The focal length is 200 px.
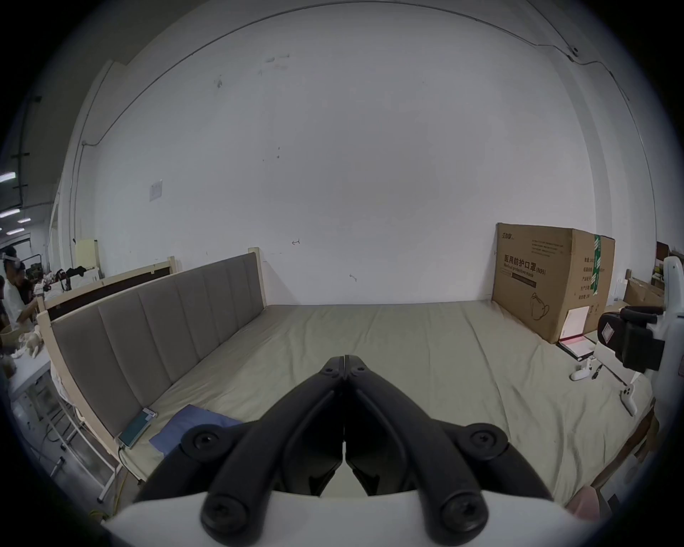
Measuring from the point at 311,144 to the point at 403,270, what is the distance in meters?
0.912

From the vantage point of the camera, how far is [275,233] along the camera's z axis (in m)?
1.165

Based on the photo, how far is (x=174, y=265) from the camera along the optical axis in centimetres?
129.2

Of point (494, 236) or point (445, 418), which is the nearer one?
point (445, 418)

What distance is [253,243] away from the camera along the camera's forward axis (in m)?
1.198

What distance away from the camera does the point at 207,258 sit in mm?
1272

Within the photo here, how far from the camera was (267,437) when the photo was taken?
0.047 metres

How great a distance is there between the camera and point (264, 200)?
1.131m

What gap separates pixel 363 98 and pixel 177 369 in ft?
5.267

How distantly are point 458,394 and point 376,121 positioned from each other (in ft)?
4.309

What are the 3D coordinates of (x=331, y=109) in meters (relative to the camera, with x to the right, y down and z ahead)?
(-0.067, -0.985, 0.944)

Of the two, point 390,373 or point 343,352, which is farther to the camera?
point 343,352

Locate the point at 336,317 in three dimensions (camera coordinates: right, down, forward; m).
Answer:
(-0.032, 0.220, 1.021)

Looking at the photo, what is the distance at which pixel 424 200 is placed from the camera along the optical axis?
1020mm

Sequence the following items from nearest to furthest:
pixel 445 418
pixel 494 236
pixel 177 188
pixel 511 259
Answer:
pixel 445 418
pixel 511 259
pixel 494 236
pixel 177 188

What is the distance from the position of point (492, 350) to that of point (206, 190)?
1862 mm

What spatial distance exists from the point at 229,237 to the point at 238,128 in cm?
78.7

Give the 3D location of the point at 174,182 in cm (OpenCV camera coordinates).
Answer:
(-139.1, -76.3, 118.2)

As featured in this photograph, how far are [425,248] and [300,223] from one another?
0.730 meters

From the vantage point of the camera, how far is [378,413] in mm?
62

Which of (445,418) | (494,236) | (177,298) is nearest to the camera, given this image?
(445,418)

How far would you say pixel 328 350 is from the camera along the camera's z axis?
73.0cm

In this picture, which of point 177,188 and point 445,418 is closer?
point 445,418
